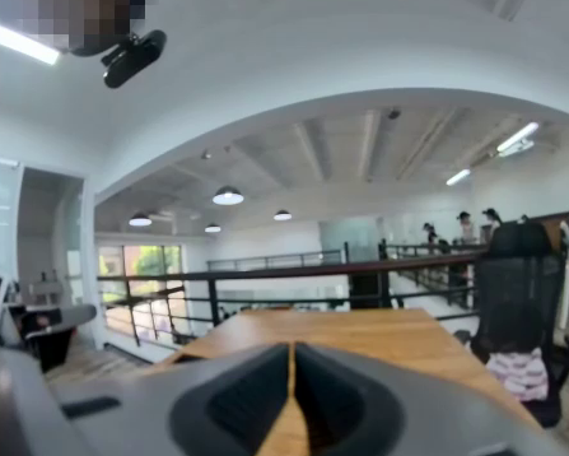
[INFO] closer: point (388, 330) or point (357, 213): Point (388, 330)
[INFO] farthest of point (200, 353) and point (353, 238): Point (353, 238)
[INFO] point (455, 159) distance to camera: 4.25 m
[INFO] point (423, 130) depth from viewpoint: 3.52 m
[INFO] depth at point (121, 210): 4.78 m
